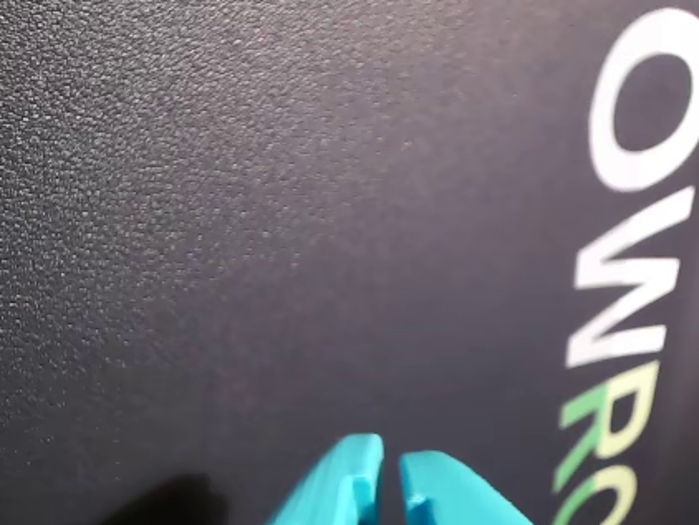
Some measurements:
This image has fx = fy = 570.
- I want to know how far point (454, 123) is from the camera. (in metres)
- I'd say 0.156 m.
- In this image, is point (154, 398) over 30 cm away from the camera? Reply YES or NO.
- NO
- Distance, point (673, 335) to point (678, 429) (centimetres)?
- That's roughly 6.6 cm.
